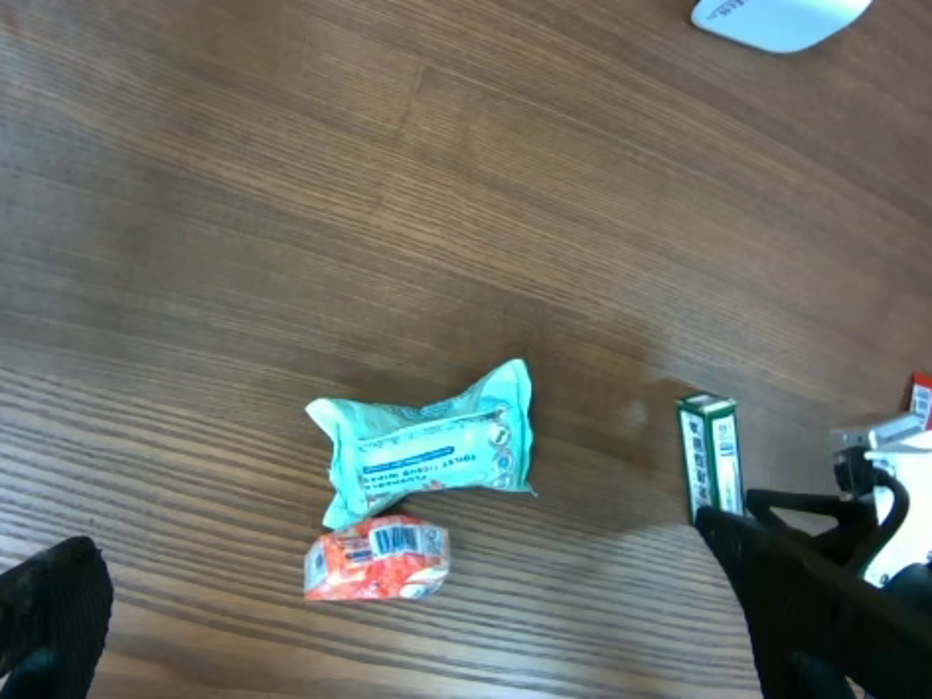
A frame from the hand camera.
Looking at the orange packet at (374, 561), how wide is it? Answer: To fit around the orange packet at (374, 561), the fingers should spread 4cm.
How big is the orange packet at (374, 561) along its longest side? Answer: The overall length of the orange packet at (374, 561) works out to 7cm.
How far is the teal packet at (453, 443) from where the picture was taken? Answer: Seen from the camera, the teal packet at (453, 443) lies at a depth of 34cm.
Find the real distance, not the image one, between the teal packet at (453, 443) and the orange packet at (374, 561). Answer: From the teal packet at (453, 443) to the orange packet at (374, 561) it is 7cm.
